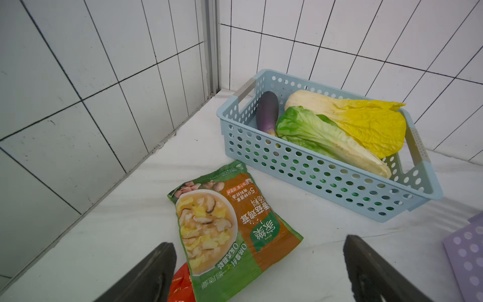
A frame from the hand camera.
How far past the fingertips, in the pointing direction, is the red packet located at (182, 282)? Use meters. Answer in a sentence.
Along the gripper's pointing direction, the red packet located at (182, 282) lies ahead of the fingertips by 0.029 meters.
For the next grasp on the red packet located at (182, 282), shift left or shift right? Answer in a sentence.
From the hand's current position, the red packet located at (182, 282) is to the left.
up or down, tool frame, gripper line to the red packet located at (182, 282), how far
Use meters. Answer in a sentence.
To bring the jaws onto the red packet located at (182, 282) vertically in the wrist view, the gripper should travel 0.089 meters down.
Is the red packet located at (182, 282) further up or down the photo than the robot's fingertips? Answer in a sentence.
In the photo, the red packet located at (182, 282) appears further down.
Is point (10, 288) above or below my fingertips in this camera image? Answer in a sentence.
In the camera image, point (10, 288) is below the fingertips.
